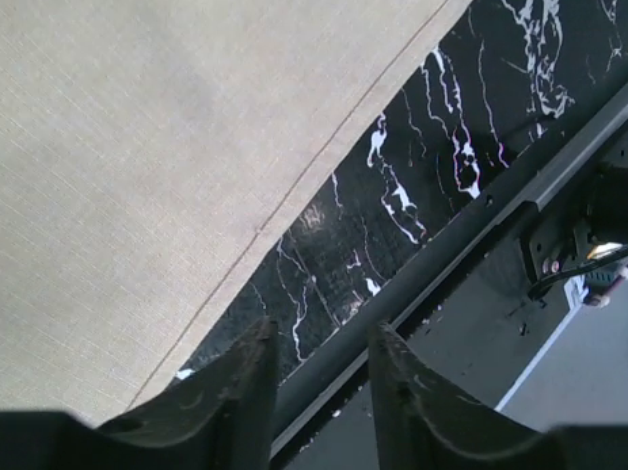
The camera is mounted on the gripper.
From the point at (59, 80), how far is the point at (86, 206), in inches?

1.9

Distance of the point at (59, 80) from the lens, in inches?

8.0

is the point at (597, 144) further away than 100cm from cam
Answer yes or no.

no

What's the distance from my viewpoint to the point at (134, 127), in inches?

8.7

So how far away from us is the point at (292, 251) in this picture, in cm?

27.5

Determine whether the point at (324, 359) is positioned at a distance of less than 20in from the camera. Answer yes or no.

yes

